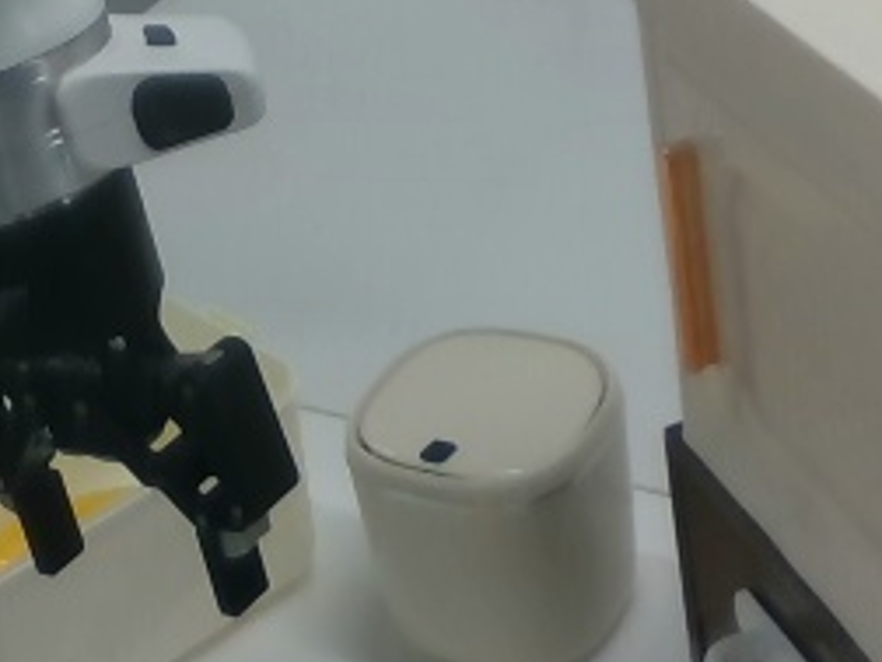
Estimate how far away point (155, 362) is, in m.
0.72
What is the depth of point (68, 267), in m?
0.69
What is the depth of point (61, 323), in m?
0.70
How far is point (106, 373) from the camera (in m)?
0.72
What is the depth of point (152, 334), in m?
0.72
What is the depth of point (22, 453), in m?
0.77
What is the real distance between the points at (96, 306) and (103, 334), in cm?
1.0
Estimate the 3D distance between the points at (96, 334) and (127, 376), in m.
0.02
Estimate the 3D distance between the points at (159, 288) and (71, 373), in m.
0.04
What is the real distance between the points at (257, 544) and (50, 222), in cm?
13.8
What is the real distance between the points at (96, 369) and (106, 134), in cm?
9.1
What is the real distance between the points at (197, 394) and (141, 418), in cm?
3.6
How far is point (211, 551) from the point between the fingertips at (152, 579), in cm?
5.7
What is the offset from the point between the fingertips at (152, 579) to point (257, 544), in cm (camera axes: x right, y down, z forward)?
3.7, -1.7, -4.6
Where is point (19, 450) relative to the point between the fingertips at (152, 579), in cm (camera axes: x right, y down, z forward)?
-4.8, -4.9, -1.9
